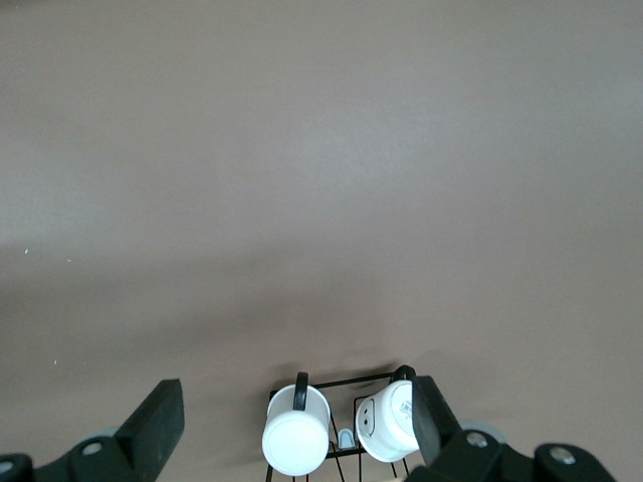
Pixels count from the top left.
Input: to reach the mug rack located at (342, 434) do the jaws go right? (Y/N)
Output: Y.
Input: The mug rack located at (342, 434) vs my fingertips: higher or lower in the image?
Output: Lower.
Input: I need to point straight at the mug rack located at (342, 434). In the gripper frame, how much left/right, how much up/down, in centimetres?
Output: Right: 3.8 cm, down: 23.8 cm.
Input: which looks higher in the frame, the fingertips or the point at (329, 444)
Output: The fingertips.
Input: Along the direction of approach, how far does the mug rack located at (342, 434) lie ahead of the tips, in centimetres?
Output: 33.0 cm.
